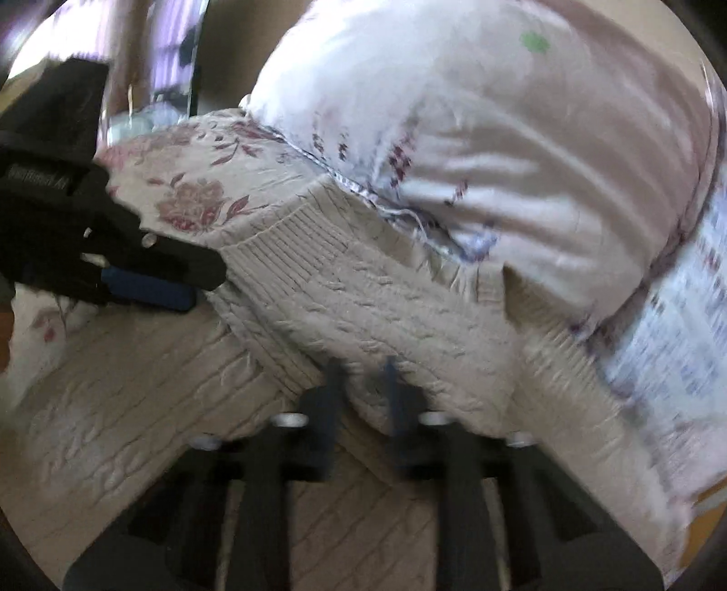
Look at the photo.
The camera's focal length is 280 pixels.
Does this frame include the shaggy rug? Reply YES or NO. NO
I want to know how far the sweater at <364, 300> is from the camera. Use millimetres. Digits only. 149
